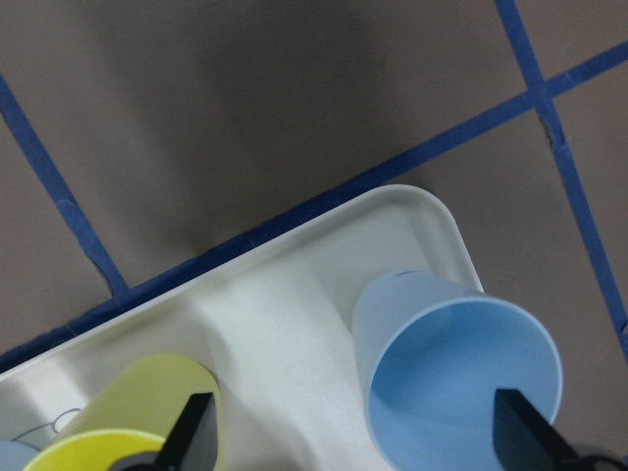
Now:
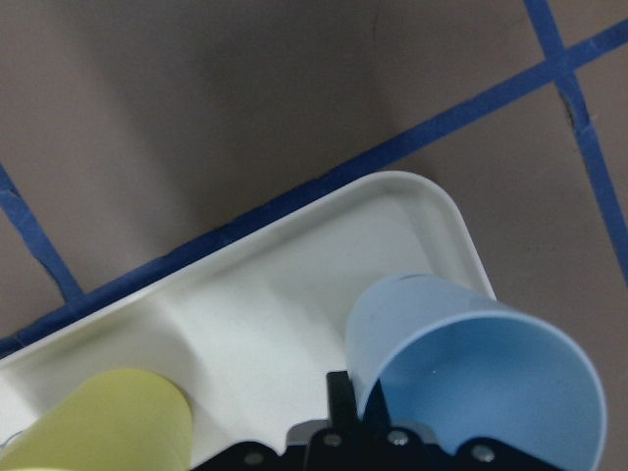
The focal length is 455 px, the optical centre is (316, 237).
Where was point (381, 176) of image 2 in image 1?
[387, 188]
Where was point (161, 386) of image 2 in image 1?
[196, 369]
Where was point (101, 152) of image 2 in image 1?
[147, 167]
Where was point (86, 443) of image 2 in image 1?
[147, 410]
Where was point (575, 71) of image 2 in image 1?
[553, 99]
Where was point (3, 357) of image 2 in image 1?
[56, 345]
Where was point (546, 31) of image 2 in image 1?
[528, 65]
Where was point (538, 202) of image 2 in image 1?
[521, 211]
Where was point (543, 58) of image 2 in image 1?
[525, 88]
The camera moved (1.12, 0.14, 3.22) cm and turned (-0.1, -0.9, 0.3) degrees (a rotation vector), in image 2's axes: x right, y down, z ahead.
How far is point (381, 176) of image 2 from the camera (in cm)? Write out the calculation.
Same point in image 1: (387, 188)
Lens distortion: small
Corrected for the turn = (387, 188) rotated by (0.1, 0.9, -0.3) degrees = (394, 187)
Shift in x = 394 - 381 = 13 px
Pixels from centre = 394 - 316 = 78 px
Depth = (focal length · move right - pixels from centre · move ahead) / shift = (455 · 1.12 - 78 · 3.22) / 13 = (509.6 - 251.16) / 13 = 258.44 / 13 = 19.9 cm
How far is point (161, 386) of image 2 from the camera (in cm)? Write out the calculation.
Same point in image 1: (196, 369)
Lens distortion: small
Corrected for the turn = (196, 369) rotated by (0.1, 0.9, -0.3) degrees = (204, 368)
Shift in x = 204 - 161 = 43 px
Pixels from centre = 204 - 316 = -112 px
Depth = (focal length · move right - pixels from centre · move ahead) / shift = (455 · 1.12 - (-112) · 3.22) / 43 = (509.6 - (-360.64)) / 43 = 870.24 / 43 = 20.2 cm
